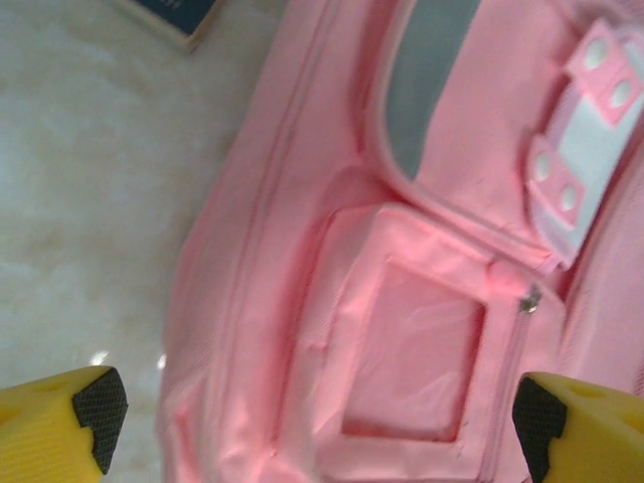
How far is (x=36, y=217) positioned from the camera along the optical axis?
206mm

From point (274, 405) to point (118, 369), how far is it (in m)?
0.134

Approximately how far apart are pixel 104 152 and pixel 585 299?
0.914 ft

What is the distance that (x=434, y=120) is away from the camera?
0.168 m

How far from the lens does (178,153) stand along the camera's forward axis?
0.218 metres

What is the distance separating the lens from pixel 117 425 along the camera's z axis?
0.295 ft

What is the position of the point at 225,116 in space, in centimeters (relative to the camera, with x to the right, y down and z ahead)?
(-5.2, -7.0, 22.1)

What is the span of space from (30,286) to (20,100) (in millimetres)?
96

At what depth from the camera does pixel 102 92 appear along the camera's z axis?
8.02 inches

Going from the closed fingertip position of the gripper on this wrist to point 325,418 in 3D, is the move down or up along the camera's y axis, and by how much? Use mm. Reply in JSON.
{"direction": "down", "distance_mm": 29}

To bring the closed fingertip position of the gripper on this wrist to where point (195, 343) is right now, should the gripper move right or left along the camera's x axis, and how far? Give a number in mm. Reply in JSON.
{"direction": "left", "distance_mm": 44}

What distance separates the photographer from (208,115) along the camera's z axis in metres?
0.219

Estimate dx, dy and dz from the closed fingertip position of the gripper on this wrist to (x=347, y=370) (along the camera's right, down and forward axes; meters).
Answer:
(0.009, 0.013, 0.054)

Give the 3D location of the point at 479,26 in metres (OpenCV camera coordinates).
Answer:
(0.072, -0.096, 0.174)

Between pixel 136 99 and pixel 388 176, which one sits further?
pixel 136 99

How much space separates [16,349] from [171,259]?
95 mm

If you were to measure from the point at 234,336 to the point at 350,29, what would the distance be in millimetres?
121

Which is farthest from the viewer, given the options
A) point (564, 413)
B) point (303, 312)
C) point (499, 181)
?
point (499, 181)

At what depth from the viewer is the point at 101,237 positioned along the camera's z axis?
0.215 metres

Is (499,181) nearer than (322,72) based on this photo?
No

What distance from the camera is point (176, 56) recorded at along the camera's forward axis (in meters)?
0.210

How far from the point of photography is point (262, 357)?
0.141 m

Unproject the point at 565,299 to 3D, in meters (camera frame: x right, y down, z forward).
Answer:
(0.141, 0.033, 0.223)

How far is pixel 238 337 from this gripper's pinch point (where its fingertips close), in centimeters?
5.2

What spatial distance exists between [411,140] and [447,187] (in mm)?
28

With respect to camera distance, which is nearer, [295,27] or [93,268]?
[295,27]

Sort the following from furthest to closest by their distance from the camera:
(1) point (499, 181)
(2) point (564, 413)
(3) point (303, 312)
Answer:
(1) point (499, 181) > (3) point (303, 312) > (2) point (564, 413)
